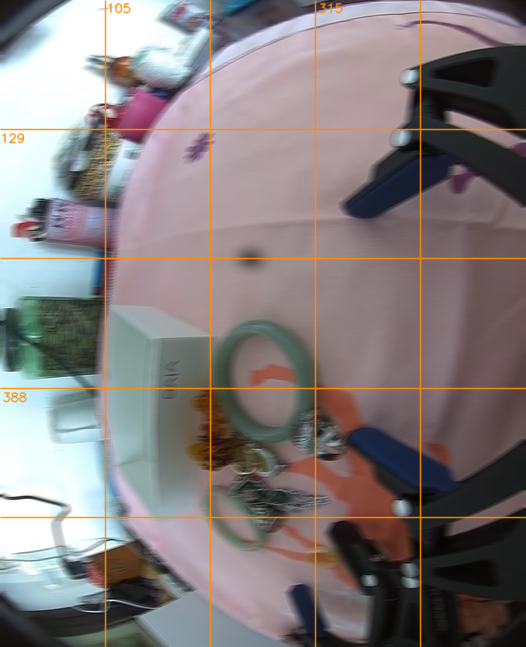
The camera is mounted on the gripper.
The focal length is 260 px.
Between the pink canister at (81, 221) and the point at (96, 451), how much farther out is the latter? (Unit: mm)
122 millimeters
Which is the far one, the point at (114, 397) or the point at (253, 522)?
The point at (114, 397)
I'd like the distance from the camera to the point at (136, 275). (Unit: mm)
254 millimeters
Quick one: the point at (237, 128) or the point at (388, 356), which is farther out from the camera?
The point at (237, 128)
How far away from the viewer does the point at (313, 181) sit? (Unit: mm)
123 millimeters
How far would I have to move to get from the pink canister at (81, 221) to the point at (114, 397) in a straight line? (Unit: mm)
230 millimeters
